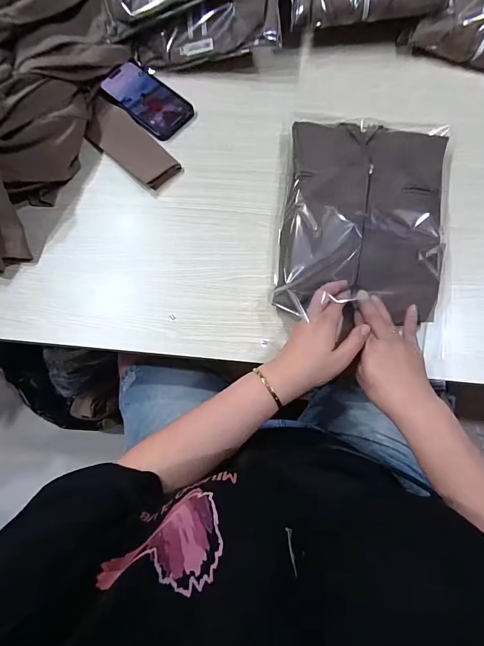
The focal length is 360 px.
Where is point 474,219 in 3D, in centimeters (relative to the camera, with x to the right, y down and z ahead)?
(34.8, -15.5, 52.1)

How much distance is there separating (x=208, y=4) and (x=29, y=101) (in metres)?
0.314

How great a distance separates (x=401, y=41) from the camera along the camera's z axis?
58.7cm

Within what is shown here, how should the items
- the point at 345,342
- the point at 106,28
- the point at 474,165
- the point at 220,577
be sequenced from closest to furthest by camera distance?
1. the point at 220,577
2. the point at 345,342
3. the point at 474,165
4. the point at 106,28

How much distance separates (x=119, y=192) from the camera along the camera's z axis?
56.9 centimetres

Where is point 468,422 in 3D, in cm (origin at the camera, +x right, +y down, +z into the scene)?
(75.1, 33.1, 115.3)

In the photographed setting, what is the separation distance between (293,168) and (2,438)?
4.222ft

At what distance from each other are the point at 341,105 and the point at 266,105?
12.9cm

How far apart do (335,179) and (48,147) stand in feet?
1.381

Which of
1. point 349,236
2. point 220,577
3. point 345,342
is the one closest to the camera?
point 220,577

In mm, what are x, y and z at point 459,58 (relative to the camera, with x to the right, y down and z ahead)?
(363, -439, 580)

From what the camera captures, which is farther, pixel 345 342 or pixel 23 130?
pixel 23 130

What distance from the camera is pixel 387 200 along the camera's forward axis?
0.486m

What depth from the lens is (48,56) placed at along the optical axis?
523 mm

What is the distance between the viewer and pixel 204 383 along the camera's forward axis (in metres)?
0.620

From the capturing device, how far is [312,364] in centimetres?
41.4

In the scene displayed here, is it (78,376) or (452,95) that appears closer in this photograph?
(452,95)

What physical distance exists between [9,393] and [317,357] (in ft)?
4.139

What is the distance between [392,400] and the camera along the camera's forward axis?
15.47 inches

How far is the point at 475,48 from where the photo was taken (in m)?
0.568

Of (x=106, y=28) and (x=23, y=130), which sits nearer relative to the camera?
(x=23, y=130)

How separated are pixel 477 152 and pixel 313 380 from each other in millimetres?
464

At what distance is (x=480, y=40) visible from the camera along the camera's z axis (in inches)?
22.07
